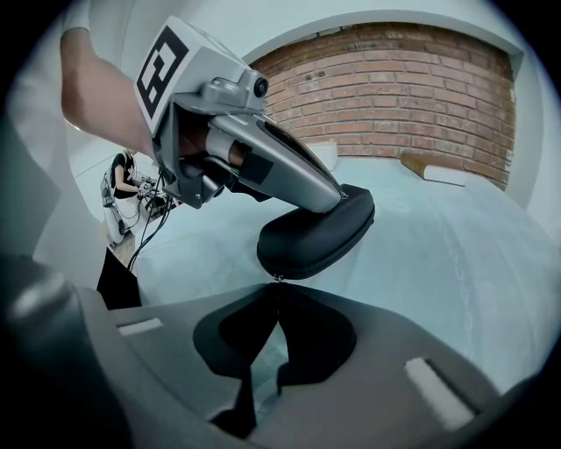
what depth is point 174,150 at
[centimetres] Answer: 8.0 cm
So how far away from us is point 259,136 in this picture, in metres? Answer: 0.093 m
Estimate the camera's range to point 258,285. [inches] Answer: 5.0 in
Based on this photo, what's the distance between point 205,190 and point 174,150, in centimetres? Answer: 5.2 cm
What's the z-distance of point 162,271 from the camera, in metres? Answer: 0.165 m
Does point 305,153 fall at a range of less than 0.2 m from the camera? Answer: Yes
